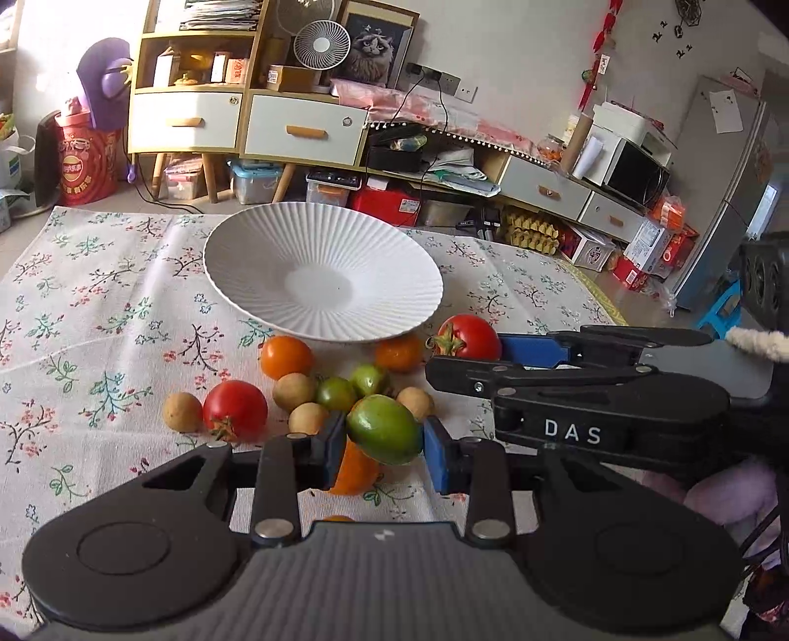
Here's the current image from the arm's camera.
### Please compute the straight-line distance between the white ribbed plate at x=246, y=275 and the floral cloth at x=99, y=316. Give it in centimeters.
13.5 cm.

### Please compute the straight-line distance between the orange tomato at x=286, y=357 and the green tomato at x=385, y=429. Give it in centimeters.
12.0 cm.

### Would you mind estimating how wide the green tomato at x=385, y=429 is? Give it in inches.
1.3 in.

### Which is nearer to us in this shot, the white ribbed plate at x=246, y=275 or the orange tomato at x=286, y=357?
The orange tomato.

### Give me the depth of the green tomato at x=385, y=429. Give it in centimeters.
14.2 cm.

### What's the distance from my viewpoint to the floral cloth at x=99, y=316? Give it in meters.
0.235 m.

